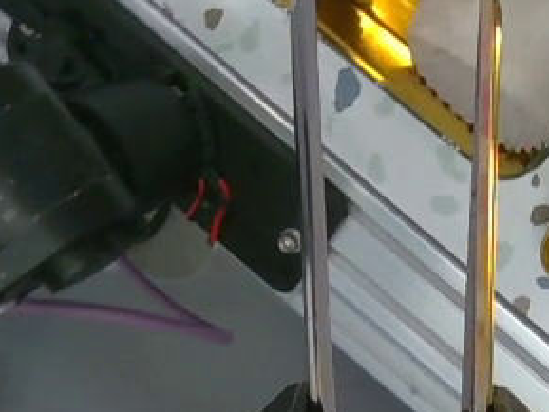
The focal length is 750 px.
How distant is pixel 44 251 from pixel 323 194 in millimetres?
125

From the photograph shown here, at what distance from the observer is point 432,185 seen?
34.4 cm

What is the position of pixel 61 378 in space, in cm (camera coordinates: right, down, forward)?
(-14.9, 12.3, 54.8)

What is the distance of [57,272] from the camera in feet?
0.96

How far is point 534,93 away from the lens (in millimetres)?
280

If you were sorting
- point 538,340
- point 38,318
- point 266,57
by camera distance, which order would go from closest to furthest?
point 538,340, point 266,57, point 38,318

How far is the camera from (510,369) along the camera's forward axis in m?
0.35

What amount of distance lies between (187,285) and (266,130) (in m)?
0.12

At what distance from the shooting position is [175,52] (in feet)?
1.28

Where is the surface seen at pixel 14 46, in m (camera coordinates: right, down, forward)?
(-0.133, -0.081, 0.434)

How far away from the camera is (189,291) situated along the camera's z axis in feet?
1.47

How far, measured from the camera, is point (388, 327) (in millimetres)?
384

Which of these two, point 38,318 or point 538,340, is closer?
point 538,340

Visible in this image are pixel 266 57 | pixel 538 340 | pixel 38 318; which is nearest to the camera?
pixel 538 340

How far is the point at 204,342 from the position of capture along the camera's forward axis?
0.46 meters

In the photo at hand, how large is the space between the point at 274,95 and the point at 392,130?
0.06m

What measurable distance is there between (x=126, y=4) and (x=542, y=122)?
0.713 feet

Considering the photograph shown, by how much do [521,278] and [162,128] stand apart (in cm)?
17.8

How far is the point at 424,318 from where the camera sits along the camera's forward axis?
0.37 metres

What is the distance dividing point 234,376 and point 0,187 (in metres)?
0.22

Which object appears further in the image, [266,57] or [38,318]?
[38,318]

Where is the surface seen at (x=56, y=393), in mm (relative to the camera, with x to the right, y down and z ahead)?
(-156, 136, 558)

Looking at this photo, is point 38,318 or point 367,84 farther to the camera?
point 38,318
